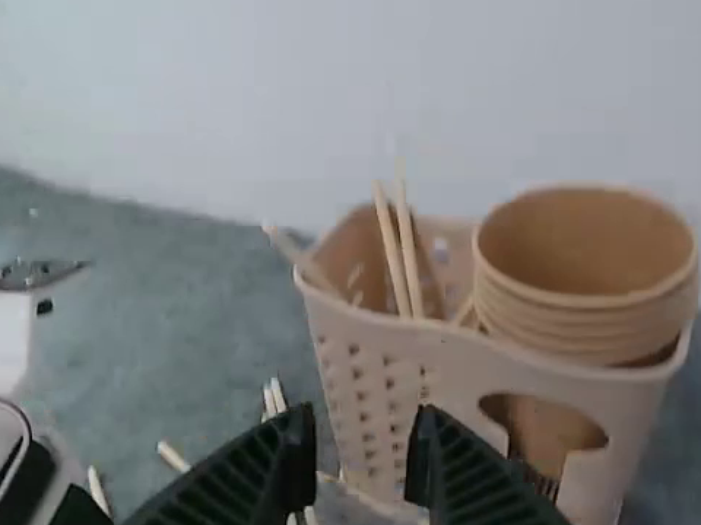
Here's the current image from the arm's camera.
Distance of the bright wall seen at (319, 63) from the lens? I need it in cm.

roughly 47.4 cm

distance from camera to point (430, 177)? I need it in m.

roughly 0.487 m

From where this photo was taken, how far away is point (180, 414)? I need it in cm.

roughly 40.7 cm

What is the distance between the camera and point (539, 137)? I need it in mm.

roughly 436 mm

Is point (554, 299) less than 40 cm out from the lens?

yes

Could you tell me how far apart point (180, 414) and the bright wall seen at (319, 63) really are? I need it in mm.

roughly 259 mm

